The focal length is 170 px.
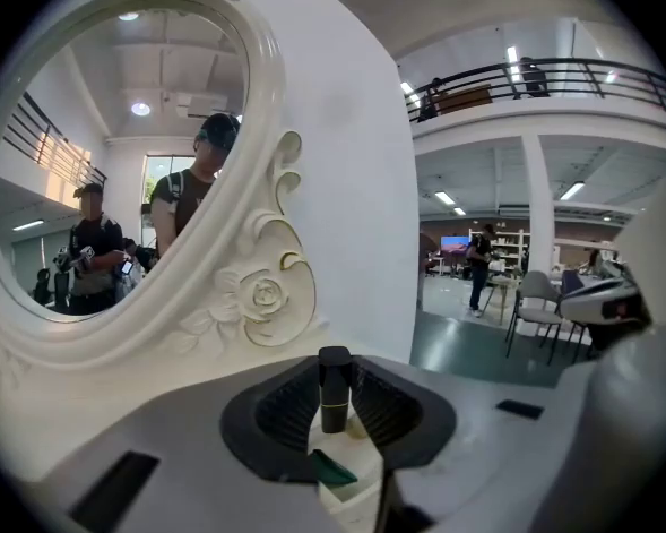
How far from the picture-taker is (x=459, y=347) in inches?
57.49

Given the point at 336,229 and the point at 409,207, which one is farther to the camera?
the point at 409,207

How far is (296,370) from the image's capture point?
0.270ft

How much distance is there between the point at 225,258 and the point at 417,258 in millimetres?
689

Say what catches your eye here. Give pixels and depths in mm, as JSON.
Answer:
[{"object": "small black lipstick tube", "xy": [331, 398], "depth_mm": 99}]

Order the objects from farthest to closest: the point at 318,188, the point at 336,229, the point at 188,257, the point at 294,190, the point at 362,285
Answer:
the point at 362,285 > the point at 336,229 > the point at 318,188 > the point at 294,190 > the point at 188,257

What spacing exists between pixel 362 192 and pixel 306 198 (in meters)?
0.172

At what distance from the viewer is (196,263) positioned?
0.150 meters

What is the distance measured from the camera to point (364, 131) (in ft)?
1.327

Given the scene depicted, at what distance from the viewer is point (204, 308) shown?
0.552 feet

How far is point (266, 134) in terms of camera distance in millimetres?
181

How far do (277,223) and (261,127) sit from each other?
0.131 m

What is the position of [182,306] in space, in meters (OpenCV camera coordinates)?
(-0.162, 0.042, 0.146)

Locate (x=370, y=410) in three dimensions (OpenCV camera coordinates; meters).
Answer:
(0.021, 0.079, 0.075)

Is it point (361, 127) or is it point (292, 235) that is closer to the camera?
point (292, 235)

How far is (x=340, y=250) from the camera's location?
37.7cm

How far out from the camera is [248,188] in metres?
0.178

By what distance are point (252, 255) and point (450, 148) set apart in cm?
288.8
